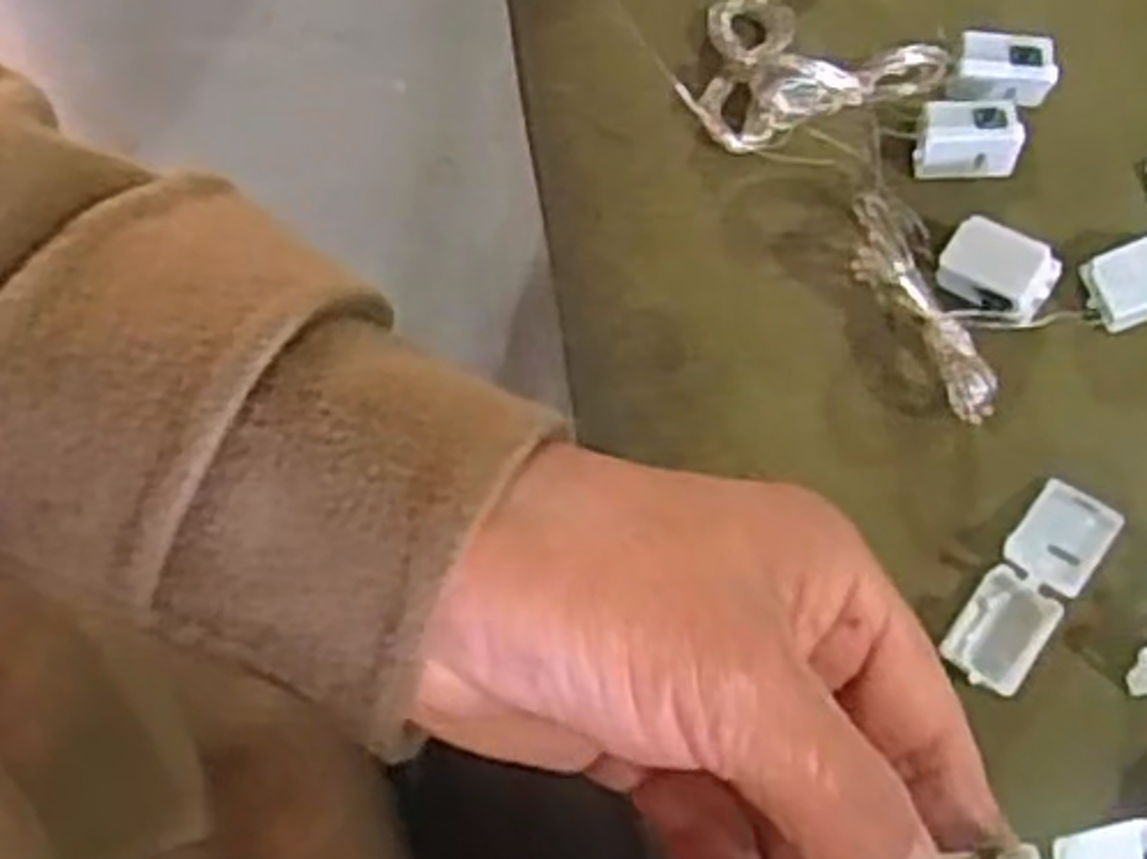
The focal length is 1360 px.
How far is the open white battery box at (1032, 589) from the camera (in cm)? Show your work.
Endpoints: (1090, 494), (968, 683)
Actual size ≈ 5.4 cm
Apparent size = √((1090 - 968)² + (683 - 494)²) = 225 px
Depth = focal length · actual size / apparent size = 1360 · 5.4 / 225 = 32.6 cm
